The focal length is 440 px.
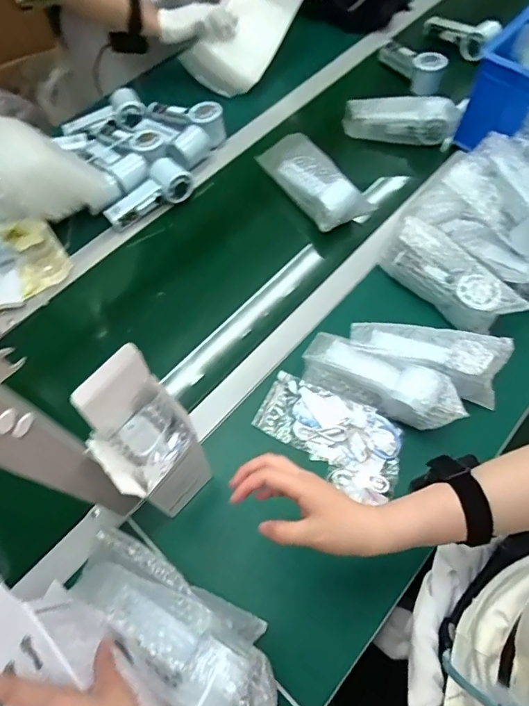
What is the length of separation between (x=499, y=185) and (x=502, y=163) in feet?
0.102

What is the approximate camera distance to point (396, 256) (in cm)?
67.2

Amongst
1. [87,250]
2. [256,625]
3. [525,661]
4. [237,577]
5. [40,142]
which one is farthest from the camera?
[87,250]

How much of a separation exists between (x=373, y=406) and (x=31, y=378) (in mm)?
623

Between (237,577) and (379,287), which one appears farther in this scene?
(379,287)

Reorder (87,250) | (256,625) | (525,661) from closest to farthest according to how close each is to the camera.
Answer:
1. (525,661)
2. (256,625)
3. (87,250)

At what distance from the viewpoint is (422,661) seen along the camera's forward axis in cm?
42.5

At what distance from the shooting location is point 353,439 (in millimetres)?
578

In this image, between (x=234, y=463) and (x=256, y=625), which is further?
(x=234, y=463)

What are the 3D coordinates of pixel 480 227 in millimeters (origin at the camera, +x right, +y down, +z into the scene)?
(325, -188, 668)

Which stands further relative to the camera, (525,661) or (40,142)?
(40,142)

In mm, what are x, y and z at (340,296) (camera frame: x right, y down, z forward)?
(127, -94, 740)

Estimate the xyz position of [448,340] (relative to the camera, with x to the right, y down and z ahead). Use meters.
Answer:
(0.239, -0.017, 0.580)

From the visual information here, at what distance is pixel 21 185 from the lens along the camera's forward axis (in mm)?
635

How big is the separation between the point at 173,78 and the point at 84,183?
1.291 feet

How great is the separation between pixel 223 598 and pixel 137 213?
597 mm

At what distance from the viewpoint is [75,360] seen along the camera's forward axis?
868mm

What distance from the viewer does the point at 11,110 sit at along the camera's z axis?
1.305 meters

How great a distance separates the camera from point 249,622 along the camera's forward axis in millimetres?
486

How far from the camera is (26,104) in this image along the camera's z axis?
1294 millimetres

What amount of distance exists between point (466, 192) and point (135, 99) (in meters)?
0.645

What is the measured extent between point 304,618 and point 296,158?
693 mm

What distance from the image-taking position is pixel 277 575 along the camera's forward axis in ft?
1.779
